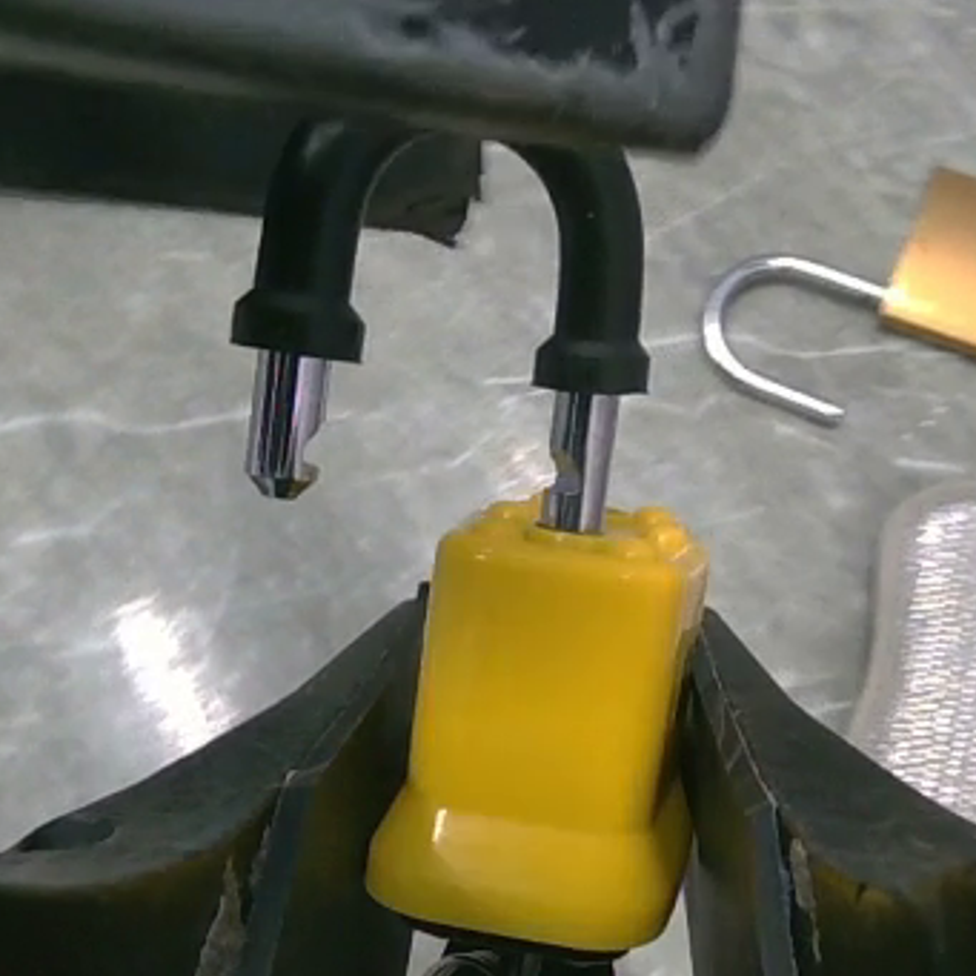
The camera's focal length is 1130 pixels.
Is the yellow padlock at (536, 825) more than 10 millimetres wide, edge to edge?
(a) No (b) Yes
b
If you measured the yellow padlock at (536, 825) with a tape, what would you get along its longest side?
35 millimetres
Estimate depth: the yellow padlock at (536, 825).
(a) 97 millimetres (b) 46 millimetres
a
